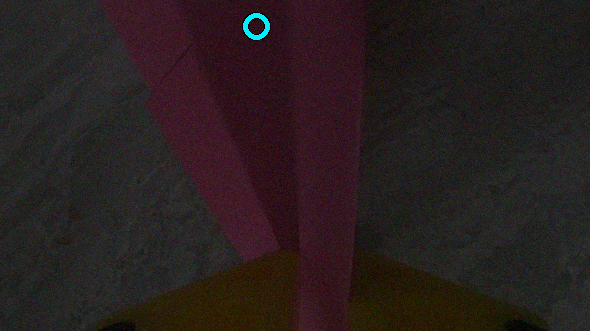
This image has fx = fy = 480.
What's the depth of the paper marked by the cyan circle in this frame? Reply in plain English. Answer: Looks like 0.098 metres.
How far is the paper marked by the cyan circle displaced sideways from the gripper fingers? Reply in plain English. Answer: 0.013 metres left to line up with the paper marked by the cyan circle.
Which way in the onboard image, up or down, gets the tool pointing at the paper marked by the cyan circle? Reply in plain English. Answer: Needs to go up.
